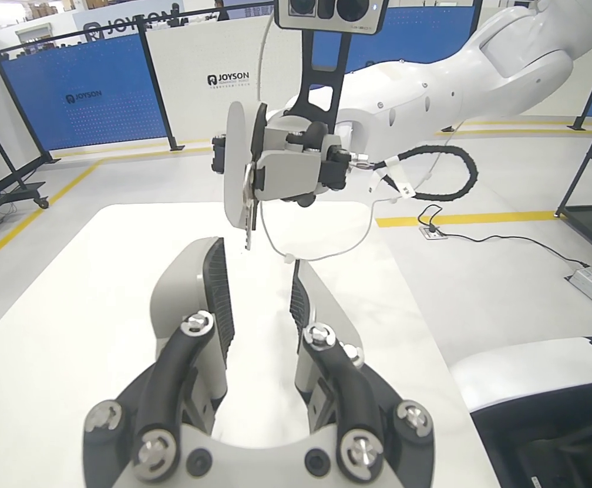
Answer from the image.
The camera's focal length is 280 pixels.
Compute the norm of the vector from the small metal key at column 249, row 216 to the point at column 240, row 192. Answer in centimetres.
1.2 centimeters
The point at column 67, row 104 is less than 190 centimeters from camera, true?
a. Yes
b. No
b. No
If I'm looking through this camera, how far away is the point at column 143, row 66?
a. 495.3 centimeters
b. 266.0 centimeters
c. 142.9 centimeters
b. 266.0 centimeters
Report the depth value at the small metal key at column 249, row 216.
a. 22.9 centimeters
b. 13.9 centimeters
b. 13.9 centimeters
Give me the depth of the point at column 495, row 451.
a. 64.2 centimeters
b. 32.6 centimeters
a. 64.2 centimeters
